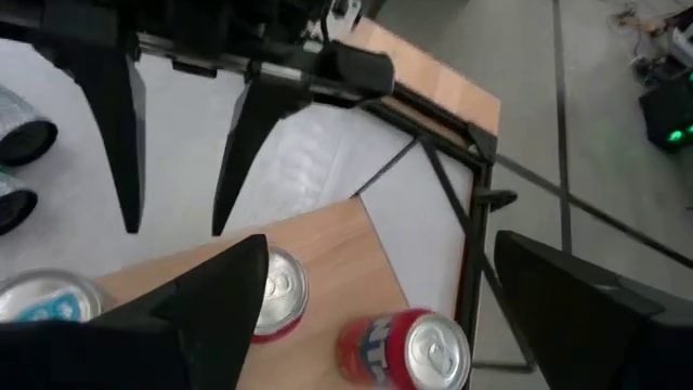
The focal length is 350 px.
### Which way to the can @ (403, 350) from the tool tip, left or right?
right

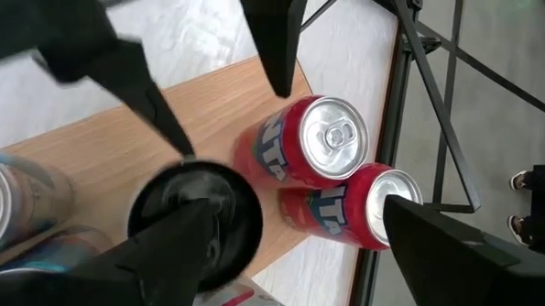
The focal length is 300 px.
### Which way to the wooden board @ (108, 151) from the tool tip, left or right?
left

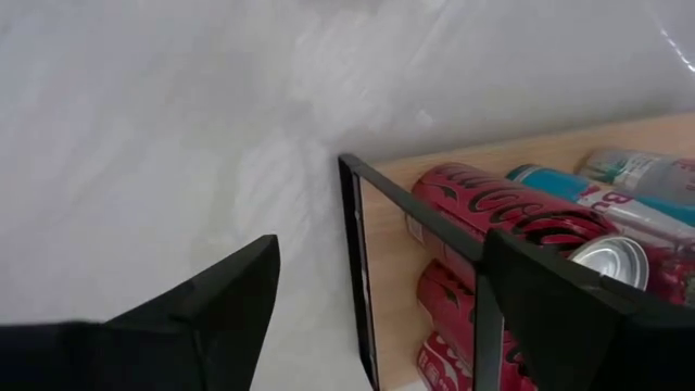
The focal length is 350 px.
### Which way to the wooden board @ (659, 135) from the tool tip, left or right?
right

